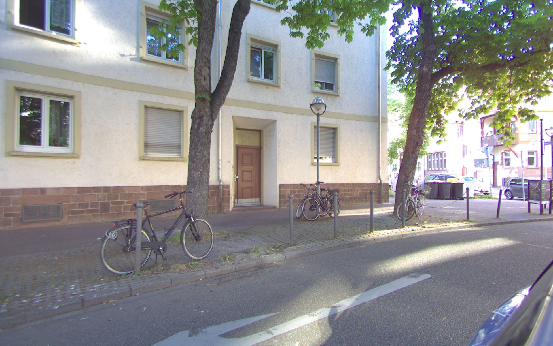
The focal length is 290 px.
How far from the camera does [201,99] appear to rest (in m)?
5.98

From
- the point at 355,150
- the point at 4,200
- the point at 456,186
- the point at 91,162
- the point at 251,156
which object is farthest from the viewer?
the point at 456,186

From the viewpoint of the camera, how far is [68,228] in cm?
710

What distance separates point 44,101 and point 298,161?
27.7 feet

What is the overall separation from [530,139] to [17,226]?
4472 cm

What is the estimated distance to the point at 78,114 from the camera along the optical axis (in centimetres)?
789

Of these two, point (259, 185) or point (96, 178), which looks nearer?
point (96, 178)

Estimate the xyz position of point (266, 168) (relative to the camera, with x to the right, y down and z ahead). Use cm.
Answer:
(-27, -4, 1174)

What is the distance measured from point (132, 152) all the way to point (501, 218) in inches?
469

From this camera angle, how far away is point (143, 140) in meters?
8.89

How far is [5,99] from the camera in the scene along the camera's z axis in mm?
6940

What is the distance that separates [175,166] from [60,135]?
3205 mm

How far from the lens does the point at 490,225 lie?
8438mm

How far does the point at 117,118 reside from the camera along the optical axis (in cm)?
848

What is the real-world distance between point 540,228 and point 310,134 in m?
7.81

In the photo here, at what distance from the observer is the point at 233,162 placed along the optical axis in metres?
10.9

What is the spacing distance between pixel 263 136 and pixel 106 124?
18.5ft

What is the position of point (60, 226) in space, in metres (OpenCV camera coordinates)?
(-5.47, 1.41, 7.36)

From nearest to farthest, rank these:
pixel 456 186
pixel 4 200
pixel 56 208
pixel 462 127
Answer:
pixel 4 200 → pixel 56 208 → pixel 456 186 → pixel 462 127

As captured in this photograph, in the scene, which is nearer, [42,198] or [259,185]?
[42,198]

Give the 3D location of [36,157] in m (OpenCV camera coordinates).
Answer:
(-6.04, -0.30, 7.31)

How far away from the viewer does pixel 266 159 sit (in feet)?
38.6

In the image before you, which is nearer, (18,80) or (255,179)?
(18,80)
